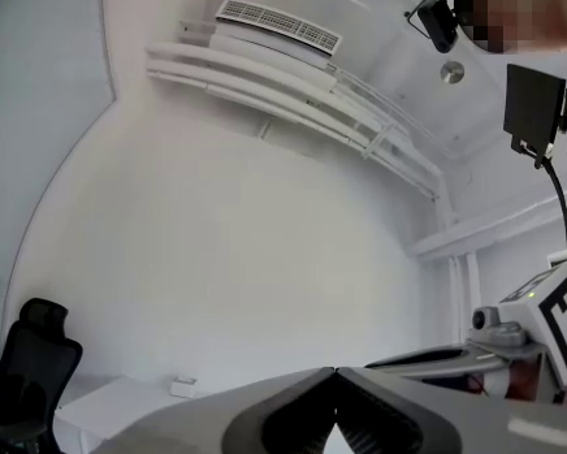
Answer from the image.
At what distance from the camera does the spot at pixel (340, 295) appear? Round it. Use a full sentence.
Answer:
From where the picture was taken, the spot at pixel (340, 295) is about 1.4 meters away.
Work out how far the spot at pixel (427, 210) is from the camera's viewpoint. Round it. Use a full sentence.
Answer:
In this image, the depth of the spot at pixel (427, 210) is roughly 2.0 meters.
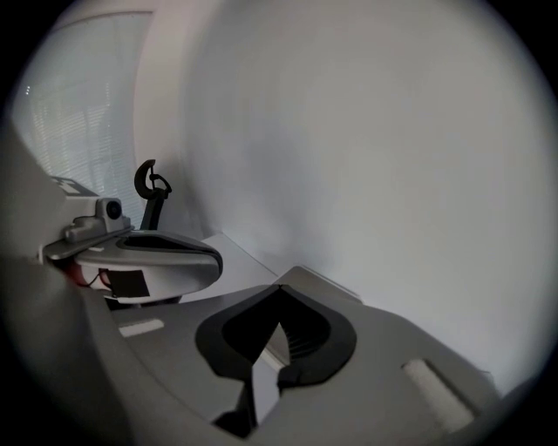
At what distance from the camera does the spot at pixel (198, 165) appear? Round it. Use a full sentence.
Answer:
From where the picture was taken, the spot at pixel (198, 165) is about 0.4 meters away.
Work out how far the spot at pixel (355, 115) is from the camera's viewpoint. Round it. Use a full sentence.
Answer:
In this image, the depth of the spot at pixel (355, 115) is roughly 0.1 meters.
